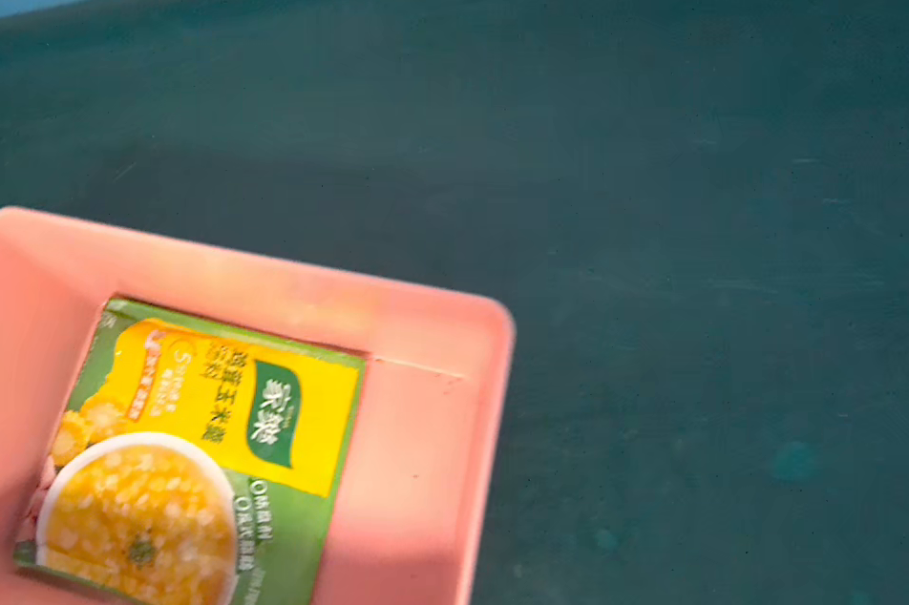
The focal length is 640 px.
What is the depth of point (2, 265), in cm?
28.7
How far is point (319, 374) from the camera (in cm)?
31.2
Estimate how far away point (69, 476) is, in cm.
31.3
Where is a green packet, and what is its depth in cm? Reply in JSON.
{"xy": [202, 436], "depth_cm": 31.1}
